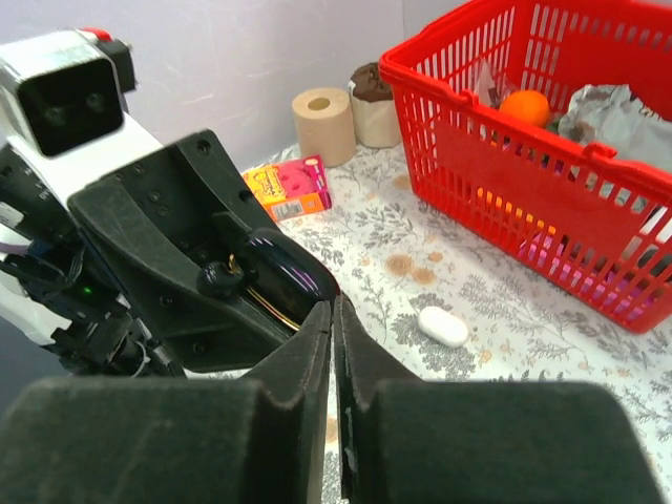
The estimated depth of point (207, 207) from the camera is 8 inches.
Point (482, 140) appears at a camera distance of 19 inches.
From where the picture was taken, point (427, 232) is about 25 inches away.
The range from the camera to point (580, 226) is 18 inches.
